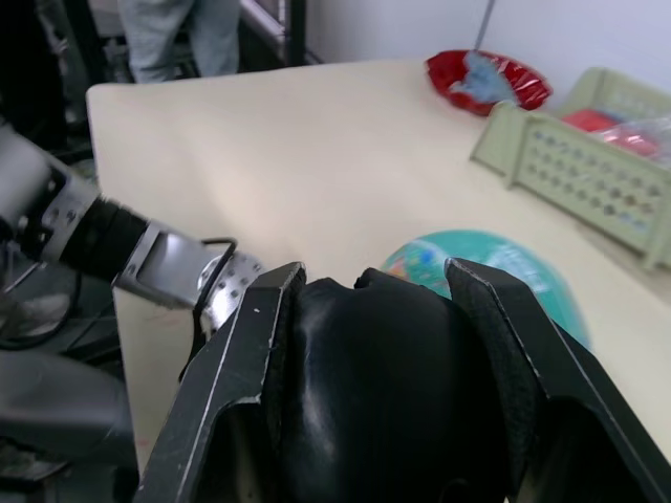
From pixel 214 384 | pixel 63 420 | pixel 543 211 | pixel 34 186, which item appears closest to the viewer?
pixel 214 384

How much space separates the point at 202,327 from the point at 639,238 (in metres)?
0.507

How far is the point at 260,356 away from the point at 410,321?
29 mm

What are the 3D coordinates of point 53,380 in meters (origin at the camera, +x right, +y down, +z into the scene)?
(-0.325, 0.157, 0.464)

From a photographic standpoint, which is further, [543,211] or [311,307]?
[543,211]

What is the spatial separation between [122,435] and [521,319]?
1.885ft

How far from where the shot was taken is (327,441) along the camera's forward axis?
63mm

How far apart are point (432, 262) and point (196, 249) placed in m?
0.192

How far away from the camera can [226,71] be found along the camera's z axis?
134.0 cm

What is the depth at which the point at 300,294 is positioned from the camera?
0.088 m

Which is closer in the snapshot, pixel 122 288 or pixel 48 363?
pixel 122 288

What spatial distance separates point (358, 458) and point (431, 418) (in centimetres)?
1.4

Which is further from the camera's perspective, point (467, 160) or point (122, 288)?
point (467, 160)

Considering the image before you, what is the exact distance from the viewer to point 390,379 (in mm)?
69

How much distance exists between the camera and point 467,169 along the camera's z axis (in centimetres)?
61.5

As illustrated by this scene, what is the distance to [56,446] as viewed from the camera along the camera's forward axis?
475mm

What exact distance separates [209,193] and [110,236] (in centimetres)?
24.0

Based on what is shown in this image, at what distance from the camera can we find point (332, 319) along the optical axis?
0.247 feet

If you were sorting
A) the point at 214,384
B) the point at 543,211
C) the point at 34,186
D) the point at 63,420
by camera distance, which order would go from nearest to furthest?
the point at 214,384 → the point at 34,186 → the point at 63,420 → the point at 543,211

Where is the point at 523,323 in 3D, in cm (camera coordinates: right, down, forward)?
(3.1, 1.3, 6.7)

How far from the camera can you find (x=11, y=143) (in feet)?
0.922

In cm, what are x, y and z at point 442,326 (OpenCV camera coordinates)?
(2.1, 1.5, 7.8)

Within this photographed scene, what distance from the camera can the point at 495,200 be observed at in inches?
22.28
